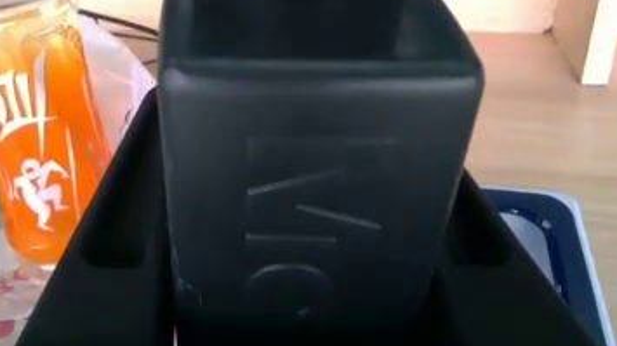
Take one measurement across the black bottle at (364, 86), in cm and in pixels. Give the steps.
Physical size ≈ 3.3 cm
Edges: (160, 86), (482, 86)
Size in the image = 482 − 160 = 322 px
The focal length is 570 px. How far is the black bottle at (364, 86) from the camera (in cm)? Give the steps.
Distance = focal length × physical size / size in the image = 570 × 3.3 / 322 = 5.8 cm
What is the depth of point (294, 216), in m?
0.066
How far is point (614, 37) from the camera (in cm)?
41.4
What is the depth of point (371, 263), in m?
0.070
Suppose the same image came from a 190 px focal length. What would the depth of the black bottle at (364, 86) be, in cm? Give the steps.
Distance = focal length × physical size / size in the image = 190 × 3.3 / 322 = 1.9 cm
